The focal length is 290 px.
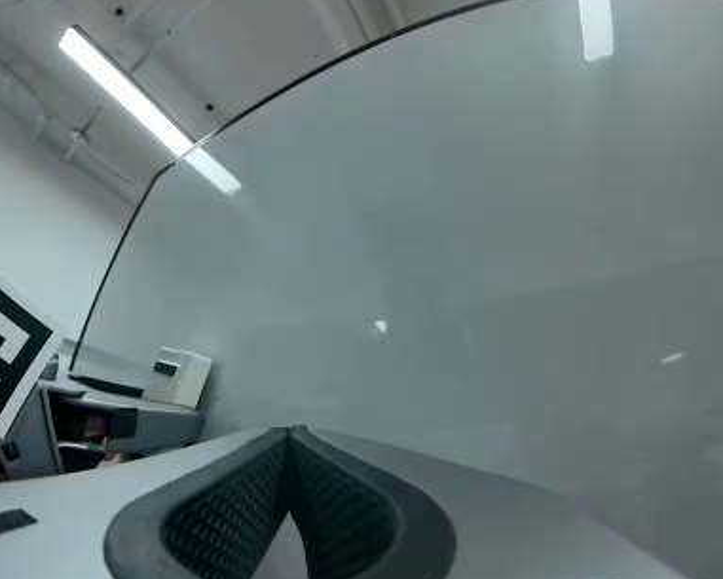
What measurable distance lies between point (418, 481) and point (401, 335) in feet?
0.332

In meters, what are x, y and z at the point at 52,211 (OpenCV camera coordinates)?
(-2.619, -0.677, 1.533)

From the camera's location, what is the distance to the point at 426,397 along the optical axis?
0.148 metres

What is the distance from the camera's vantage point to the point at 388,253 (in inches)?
7.87

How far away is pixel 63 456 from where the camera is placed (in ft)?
0.309

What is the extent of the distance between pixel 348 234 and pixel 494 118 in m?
0.159

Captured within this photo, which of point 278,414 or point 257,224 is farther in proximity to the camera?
point 257,224

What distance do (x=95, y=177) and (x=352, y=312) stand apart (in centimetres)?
325.7

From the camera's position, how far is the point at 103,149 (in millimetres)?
1724

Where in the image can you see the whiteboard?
(551,215)

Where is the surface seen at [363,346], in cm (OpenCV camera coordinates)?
(0.2, 3.5, 17.5)

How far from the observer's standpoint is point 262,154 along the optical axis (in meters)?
0.357

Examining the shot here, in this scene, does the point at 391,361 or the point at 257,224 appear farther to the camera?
the point at 257,224

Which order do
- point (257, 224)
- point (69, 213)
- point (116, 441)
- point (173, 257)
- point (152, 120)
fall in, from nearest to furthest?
point (116, 441) < point (257, 224) < point (173, 257) < point (152, 120) < point (69, 213)

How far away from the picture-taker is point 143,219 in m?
0.487

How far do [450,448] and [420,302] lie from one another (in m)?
0.082

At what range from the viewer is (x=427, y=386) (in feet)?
0.493

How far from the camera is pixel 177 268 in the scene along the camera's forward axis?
319 mm
